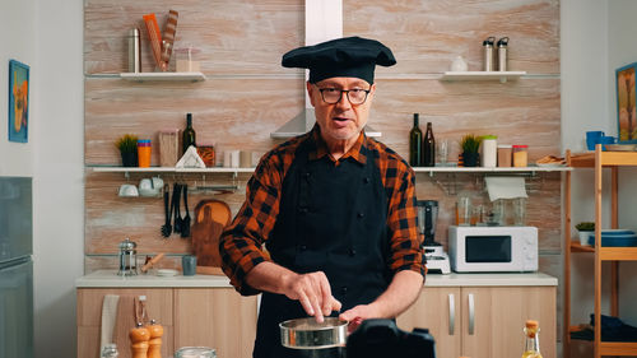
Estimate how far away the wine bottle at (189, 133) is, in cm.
412.9
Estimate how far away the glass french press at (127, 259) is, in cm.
396.1
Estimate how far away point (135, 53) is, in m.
4.12
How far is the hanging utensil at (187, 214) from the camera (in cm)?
418.0
